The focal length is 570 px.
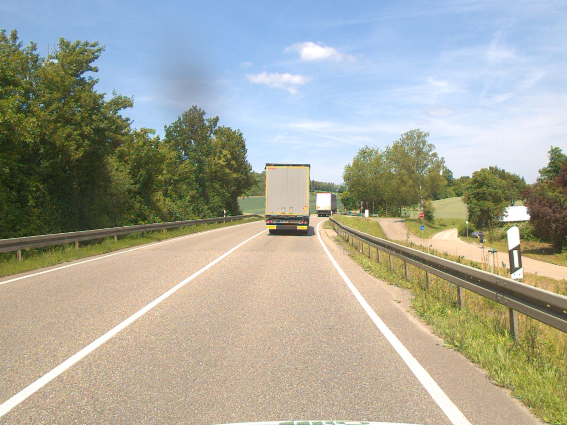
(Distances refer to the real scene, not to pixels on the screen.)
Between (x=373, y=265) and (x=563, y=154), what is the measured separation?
54.2 meters

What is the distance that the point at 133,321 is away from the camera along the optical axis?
311 inches

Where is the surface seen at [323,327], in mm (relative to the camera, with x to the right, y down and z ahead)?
(520, 1449, 7552)

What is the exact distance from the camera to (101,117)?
2381cm

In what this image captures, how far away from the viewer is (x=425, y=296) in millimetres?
8764

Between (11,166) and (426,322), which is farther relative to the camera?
(11,166)

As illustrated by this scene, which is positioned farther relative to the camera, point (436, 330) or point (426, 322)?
point (426, 322)

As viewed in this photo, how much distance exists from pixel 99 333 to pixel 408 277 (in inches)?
272

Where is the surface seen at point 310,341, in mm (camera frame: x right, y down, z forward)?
(315, 1450, 6728)

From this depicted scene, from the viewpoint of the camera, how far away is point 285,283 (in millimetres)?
11943

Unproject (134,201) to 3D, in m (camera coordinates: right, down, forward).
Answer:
(-9.03, -0.65, 34.95)

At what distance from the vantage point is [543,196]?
5289 centimetres

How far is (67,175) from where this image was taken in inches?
970

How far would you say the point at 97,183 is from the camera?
29621mm

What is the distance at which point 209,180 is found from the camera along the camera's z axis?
219 feet

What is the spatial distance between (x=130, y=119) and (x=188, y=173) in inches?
945

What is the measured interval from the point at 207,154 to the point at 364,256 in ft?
154

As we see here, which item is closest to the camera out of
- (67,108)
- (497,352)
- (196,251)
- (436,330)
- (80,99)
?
(497,352)

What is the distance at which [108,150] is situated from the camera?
23937 millimetres

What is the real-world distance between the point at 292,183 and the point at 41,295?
74.4 feet

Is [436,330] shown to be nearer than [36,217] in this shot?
Yes

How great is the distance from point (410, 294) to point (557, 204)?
156 feet

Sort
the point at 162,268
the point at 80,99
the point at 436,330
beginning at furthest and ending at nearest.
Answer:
the point at 80,99 > the point at 162,268 > the point at 436,330
